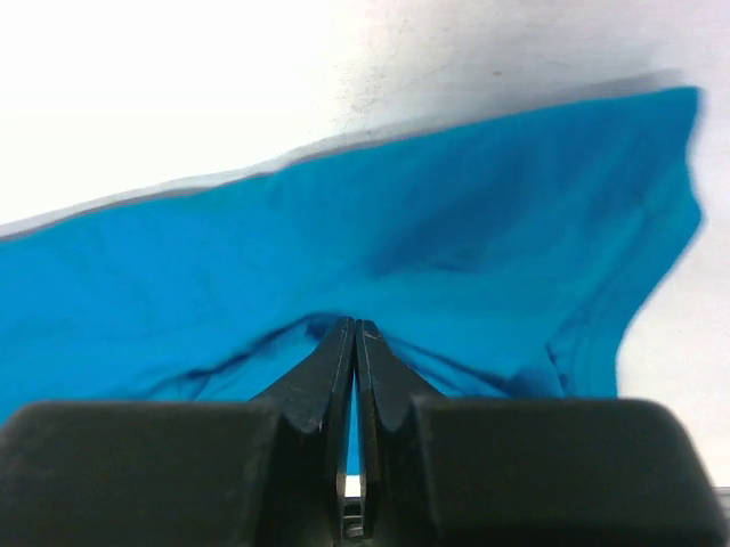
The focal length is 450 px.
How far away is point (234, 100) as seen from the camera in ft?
0.48

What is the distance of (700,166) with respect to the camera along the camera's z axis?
161mm

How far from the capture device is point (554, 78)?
14.1cm

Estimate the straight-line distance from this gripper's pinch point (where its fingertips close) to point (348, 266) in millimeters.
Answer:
35

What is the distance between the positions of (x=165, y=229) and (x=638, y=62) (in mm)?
170

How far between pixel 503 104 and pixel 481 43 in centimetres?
2.1

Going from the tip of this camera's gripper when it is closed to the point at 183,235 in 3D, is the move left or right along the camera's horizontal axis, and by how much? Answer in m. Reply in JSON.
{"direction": "left", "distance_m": 0.065}

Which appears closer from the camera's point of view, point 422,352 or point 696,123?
point 696,123

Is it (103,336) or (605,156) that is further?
(103,336)

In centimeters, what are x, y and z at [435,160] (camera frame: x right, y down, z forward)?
(2.4, -3.7, 14.9)

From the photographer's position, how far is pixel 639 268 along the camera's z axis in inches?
7.24

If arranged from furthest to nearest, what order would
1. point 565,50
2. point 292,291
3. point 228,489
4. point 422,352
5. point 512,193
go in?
point 422,352, point 292,291, point 512,193, point 565,50, point 228,489

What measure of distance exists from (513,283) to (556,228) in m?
0.03

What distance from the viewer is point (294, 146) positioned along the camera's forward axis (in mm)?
157

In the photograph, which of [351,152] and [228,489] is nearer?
[228,489]

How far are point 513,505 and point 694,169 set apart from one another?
0.18 m

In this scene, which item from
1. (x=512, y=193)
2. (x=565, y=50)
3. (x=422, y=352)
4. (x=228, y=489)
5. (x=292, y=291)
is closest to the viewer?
(x=228, y=489)

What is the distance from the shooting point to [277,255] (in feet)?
0.57

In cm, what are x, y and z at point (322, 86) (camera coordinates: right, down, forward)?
(-1.3, -5.9, 14.3)

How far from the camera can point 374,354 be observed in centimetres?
10.7

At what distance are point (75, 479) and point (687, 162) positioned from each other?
0.619 ft

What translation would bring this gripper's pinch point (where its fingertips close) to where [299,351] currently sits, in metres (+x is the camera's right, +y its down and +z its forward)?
(-0.026, 0.017, 0.054)

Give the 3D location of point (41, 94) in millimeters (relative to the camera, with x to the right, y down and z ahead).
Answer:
(-104, -58, 144)

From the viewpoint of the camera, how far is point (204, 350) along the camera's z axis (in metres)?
0.20

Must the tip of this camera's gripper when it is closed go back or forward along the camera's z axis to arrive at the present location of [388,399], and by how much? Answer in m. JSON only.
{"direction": "back", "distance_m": 0.069}

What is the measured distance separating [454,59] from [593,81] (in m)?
0.05

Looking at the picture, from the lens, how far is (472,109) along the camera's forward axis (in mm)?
148
